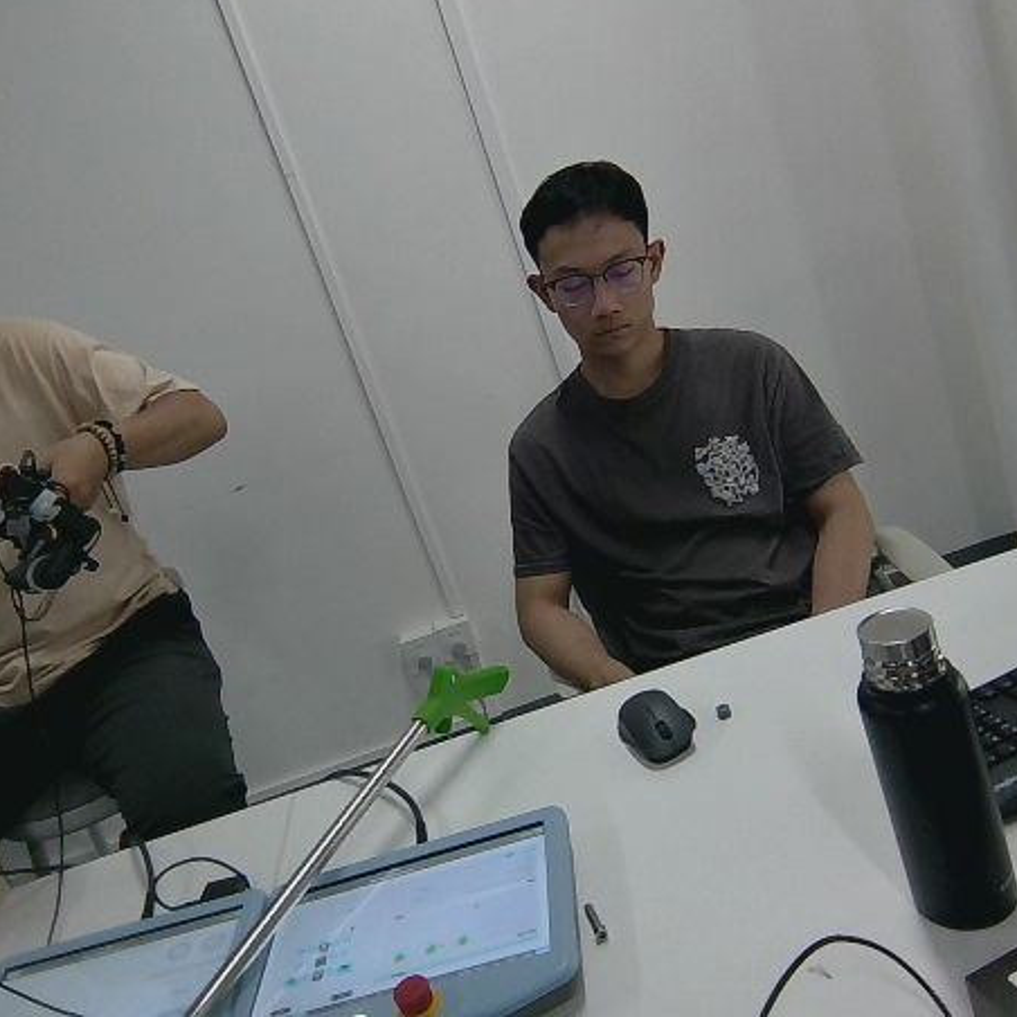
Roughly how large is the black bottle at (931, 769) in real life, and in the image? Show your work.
Physical size ≈ 22.8 cm
Edge pixels: (890, 611), (973, 927)
Size in pixels = √((973 - 890)² + (927 - 611)²) = 327 px
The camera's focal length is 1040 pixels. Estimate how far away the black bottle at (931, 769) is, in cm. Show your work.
Distance = focal length · physical size / size in pixels = 1040 · 22.8 / 327 = 72.5 cm
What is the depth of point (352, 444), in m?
2.350
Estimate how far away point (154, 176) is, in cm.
218.1
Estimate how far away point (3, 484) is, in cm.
112.7
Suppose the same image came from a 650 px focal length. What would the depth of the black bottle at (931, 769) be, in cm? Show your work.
Distance = focal length · physical size / size in pixels = 650 · 22.8 / 327 = 45.3 cm
